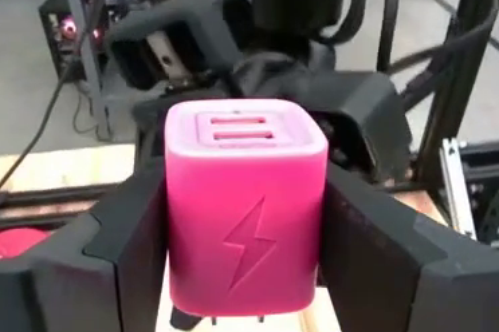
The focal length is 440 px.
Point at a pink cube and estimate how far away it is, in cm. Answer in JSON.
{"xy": [243, 201], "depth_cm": 8.3}
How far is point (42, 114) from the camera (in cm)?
246.2
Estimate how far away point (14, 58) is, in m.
3.027
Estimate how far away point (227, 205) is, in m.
0.084
